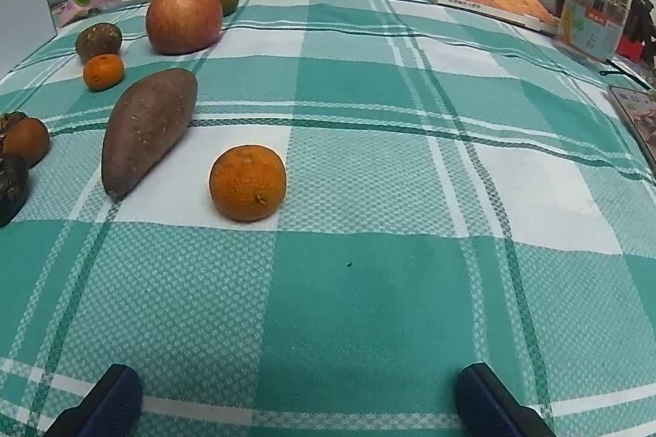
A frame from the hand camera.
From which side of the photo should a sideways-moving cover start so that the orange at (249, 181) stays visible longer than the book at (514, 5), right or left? Right
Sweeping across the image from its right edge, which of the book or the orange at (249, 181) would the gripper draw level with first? The book
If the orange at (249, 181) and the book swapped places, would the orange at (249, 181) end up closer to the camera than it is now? No
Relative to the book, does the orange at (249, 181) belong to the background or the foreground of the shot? The foreground
